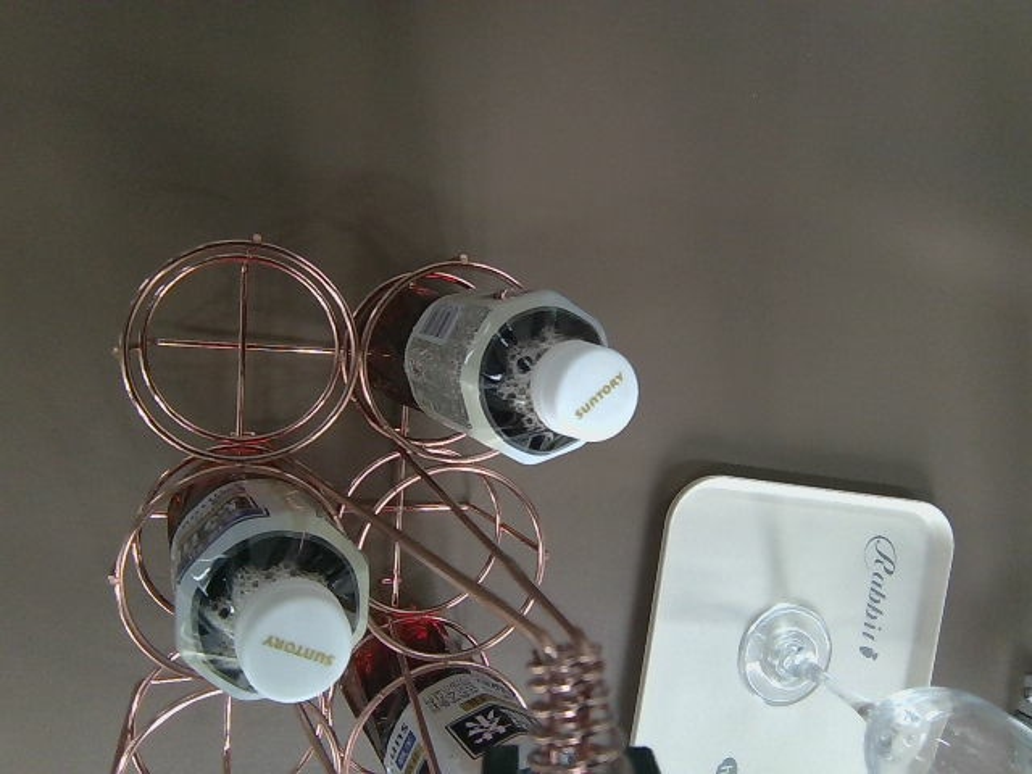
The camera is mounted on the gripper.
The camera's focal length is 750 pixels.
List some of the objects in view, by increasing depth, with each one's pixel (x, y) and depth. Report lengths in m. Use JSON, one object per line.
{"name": "bottle with white cap", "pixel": [271, 600], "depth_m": 0.215}
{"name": "bottle with white cap", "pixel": [531, 376], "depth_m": 0.256}
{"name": "red bottle", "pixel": [466, 711], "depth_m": 0.322}
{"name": "copper wire bottle rack", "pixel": [432, 503], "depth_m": 0.440}
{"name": "clear wine glass", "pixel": [784, 655], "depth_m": 0.503}
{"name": "white tray", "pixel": [876, 570], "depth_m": 0.521}

